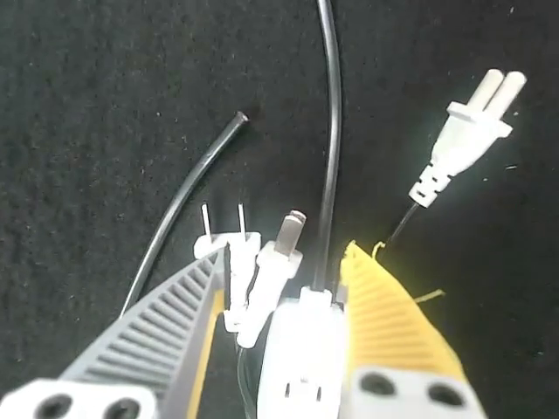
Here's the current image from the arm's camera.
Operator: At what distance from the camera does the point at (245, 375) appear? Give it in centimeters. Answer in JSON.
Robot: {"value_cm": 15.9}
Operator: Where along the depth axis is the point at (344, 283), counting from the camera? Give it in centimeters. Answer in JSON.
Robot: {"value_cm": 11.4}
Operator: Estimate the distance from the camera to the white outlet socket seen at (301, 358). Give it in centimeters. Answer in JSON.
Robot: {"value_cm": 13.4}
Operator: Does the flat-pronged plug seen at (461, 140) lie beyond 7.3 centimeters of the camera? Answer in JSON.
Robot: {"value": true}
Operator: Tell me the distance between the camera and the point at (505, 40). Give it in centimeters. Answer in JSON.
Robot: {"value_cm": 14.3}
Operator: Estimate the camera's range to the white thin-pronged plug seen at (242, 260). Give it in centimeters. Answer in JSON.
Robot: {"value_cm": 14.3}
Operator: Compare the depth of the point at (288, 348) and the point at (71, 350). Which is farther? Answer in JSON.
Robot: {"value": "point at (71, 350)"}
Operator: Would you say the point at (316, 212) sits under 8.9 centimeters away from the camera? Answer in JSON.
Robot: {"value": false}
